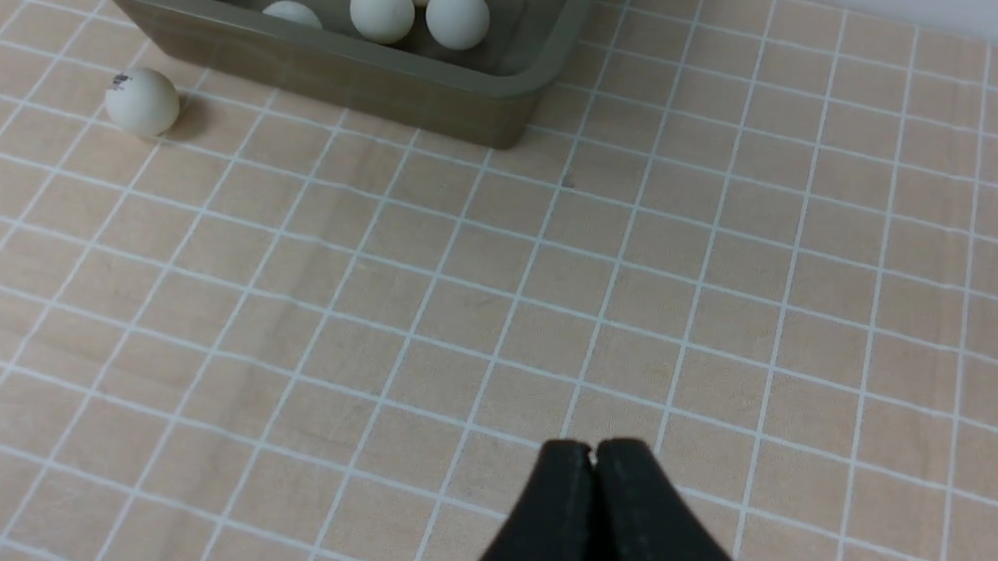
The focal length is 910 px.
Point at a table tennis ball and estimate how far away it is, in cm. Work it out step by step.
Pixel: (139, 95)
Edge pixels: (127, 132), (157, 72)
Apparent size = √((157 − 127)² + (132 − 72)²) = 67 px
Actual size ≈ 3.9 cm
Depth = focal length × actual size / apparent size = 910 × 3.9 / 67 = 53.0 cm
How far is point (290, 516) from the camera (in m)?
0.44
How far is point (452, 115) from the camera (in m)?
0.53
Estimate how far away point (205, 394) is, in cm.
47.2
